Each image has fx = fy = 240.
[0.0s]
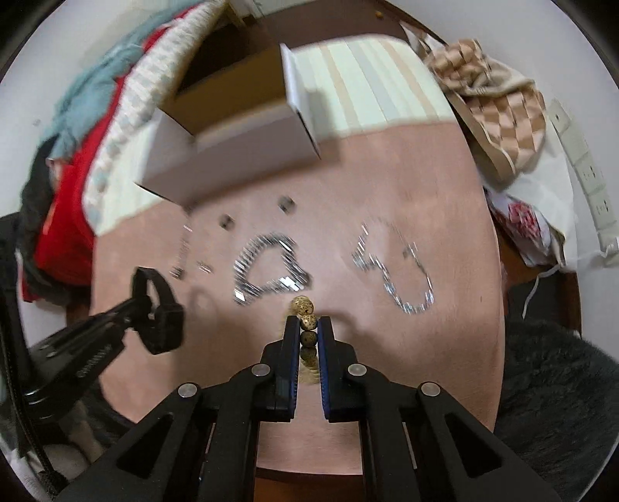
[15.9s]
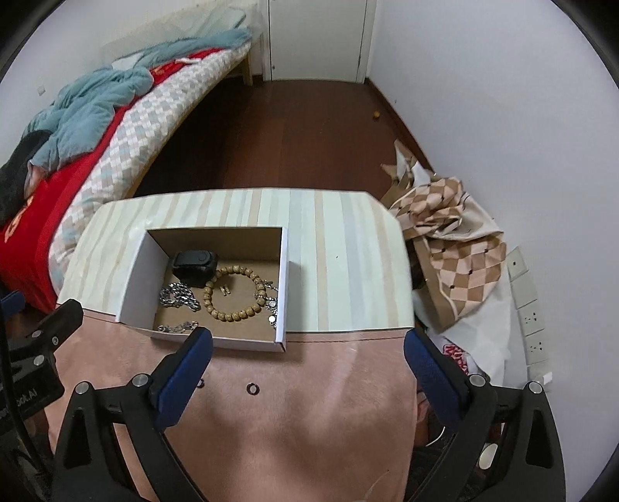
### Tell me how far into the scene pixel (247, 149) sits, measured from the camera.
Depth: 109.6 cm.

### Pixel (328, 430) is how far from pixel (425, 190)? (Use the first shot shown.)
Straight line: 22.5 cm.

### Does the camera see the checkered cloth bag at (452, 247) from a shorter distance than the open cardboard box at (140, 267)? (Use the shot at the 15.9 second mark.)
No

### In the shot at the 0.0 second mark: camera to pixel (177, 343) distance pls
The depth is 14.2 cm.

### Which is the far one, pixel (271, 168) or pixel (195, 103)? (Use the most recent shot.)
That's pixel (271, 168).

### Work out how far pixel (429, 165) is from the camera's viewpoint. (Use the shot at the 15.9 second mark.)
Maybe 99.9 cm.

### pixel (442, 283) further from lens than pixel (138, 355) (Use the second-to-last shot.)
No

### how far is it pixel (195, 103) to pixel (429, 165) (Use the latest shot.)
It comes to 109.5 cm.

